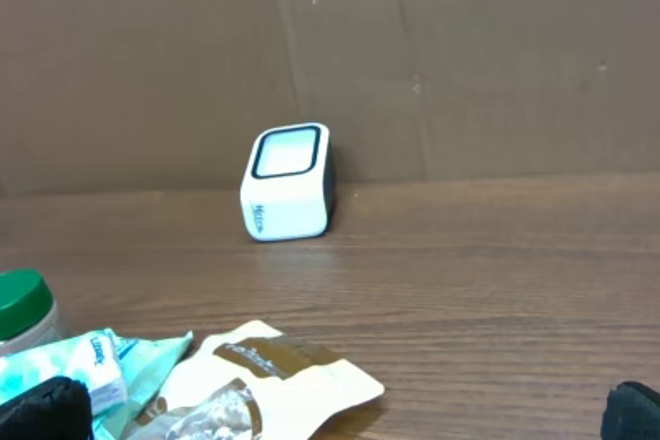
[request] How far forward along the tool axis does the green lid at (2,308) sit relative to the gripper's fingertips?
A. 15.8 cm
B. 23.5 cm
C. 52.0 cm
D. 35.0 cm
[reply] B
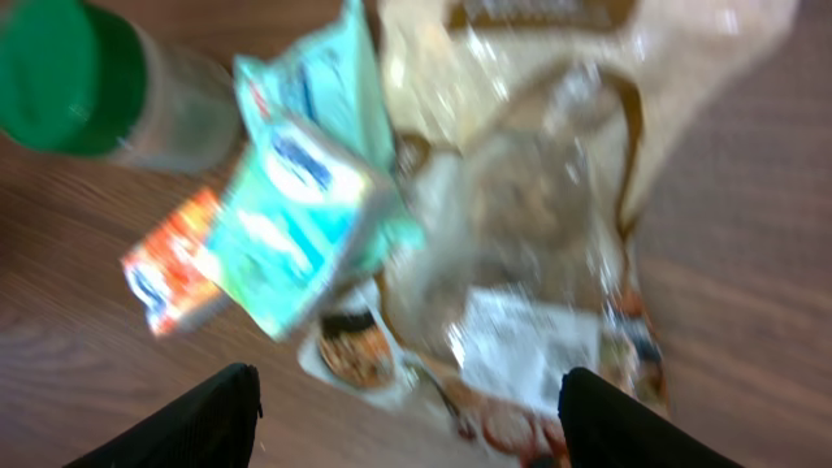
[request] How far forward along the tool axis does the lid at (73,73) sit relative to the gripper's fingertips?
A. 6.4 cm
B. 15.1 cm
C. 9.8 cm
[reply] C
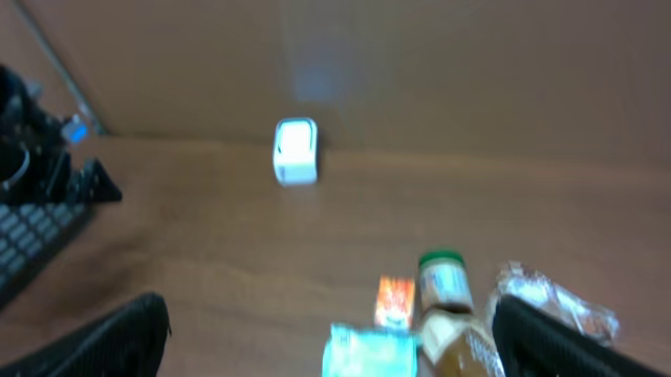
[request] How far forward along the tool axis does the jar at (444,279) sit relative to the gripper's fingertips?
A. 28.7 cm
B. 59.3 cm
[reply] A
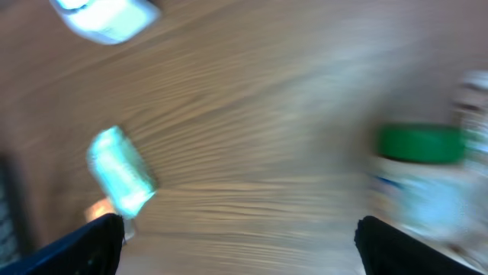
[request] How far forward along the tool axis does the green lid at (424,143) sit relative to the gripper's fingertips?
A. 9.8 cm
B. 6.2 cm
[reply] A
